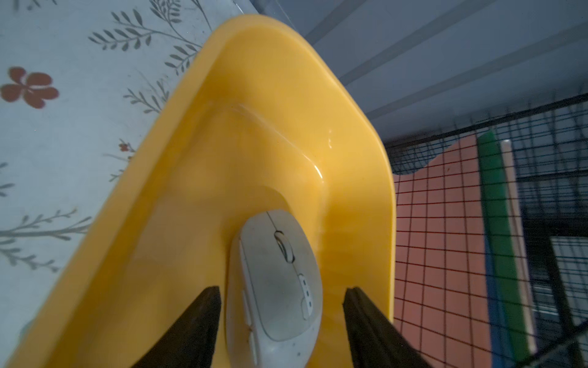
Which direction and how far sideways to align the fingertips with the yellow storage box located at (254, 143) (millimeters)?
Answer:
left: 23 mm
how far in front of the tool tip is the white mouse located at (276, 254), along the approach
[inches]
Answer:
0.9 in
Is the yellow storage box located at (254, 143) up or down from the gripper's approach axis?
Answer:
up
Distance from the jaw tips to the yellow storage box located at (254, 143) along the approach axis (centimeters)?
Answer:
8.3 cm
